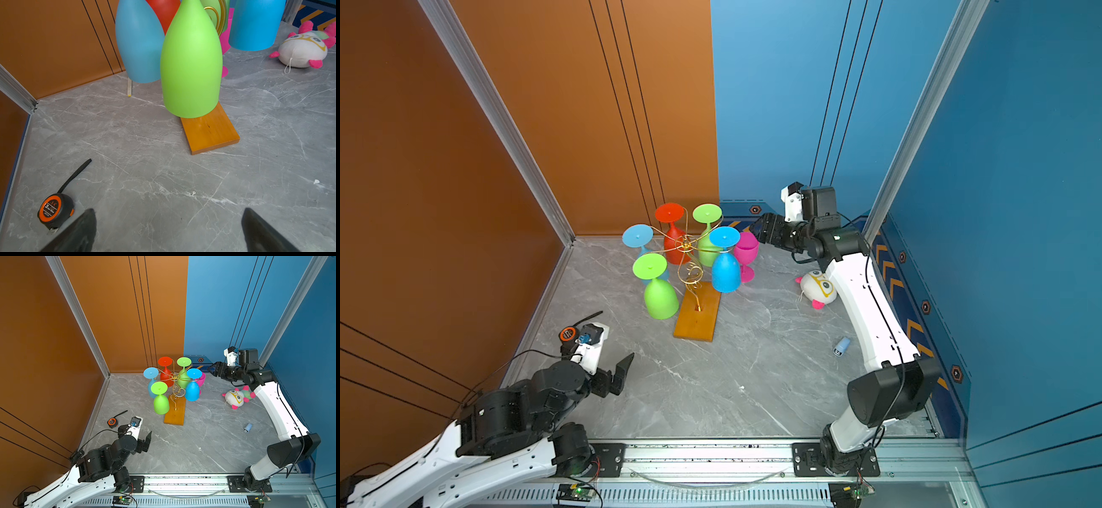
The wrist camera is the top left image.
The distance between the lens and the tape measure seen at 53,210 is 298 mm.
The side-to-side move that centers the gripper on the tape measure seen at 53,210 is 228 mm left.
